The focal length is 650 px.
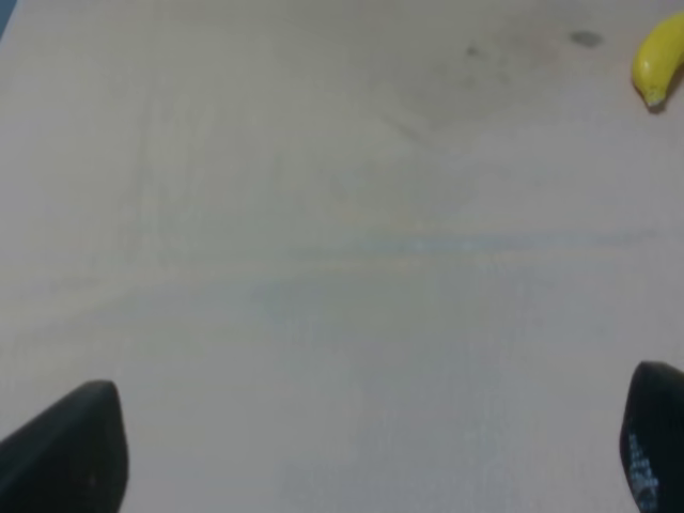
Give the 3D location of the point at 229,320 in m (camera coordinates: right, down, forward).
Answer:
(-0.063, 0.038, 0.367)

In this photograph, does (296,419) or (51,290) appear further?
(51,290)

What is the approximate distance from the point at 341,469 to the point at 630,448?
23.7cm

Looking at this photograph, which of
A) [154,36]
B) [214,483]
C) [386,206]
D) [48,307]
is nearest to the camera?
[214,483]

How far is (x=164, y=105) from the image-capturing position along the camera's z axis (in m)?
0.453

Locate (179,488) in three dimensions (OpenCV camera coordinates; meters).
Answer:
(-0.079, 0.115, 0.318)

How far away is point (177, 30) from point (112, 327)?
0.809ft

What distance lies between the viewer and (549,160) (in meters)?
0.432

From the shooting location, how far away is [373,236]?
398 millimetres

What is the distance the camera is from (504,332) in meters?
0.366

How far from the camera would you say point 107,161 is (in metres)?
0.425

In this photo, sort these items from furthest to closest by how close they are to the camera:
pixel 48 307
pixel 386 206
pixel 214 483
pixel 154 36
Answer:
pixel 154 36 > pixel 386 206 > pixel 48 307 > pixel 214 483

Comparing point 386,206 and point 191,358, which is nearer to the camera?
point 191,358

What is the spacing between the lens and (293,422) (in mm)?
337

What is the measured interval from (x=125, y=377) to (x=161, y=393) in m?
0.022

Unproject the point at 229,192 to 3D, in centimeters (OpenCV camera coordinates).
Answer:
(-7.1, -3.8, 41.4)

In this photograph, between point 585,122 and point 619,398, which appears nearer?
point 619,398

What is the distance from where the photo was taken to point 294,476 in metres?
0.322

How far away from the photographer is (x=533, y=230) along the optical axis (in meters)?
0.403

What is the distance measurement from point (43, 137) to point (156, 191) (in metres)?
0.092

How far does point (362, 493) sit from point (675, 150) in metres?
0.307

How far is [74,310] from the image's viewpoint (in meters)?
0.368

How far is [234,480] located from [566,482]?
0.537 ft
